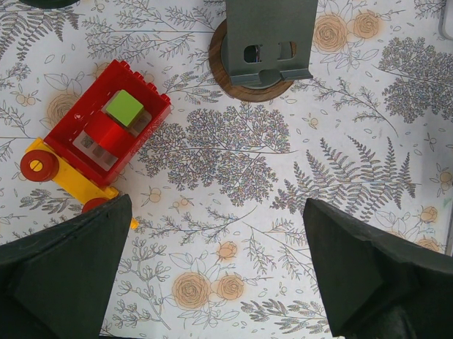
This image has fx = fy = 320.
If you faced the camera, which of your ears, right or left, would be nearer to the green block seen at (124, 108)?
right

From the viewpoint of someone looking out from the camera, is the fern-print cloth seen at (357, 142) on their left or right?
right

